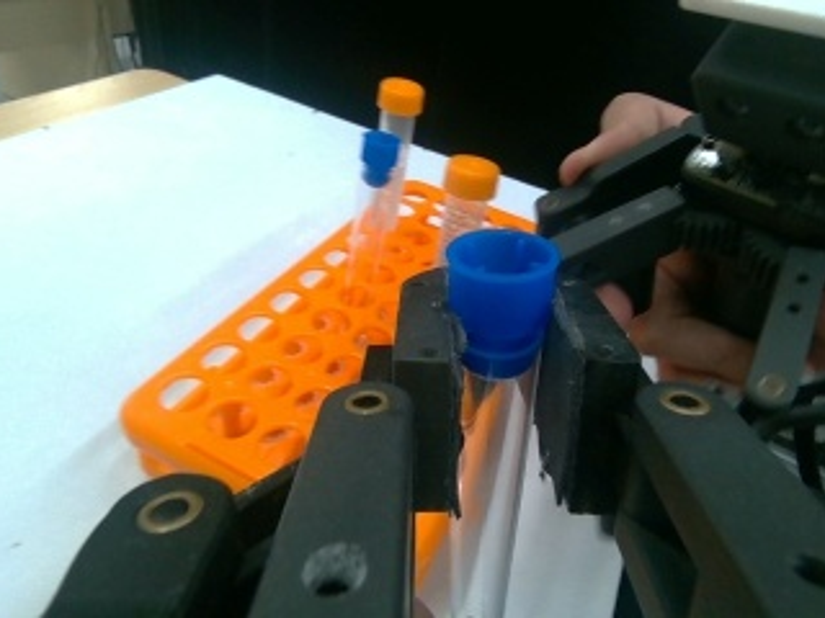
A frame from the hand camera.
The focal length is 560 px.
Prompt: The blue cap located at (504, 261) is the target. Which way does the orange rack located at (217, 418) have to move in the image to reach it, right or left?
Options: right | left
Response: right

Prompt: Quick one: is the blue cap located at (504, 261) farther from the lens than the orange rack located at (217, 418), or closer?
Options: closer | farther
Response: closer

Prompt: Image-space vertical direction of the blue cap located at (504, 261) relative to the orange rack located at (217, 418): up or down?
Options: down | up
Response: up

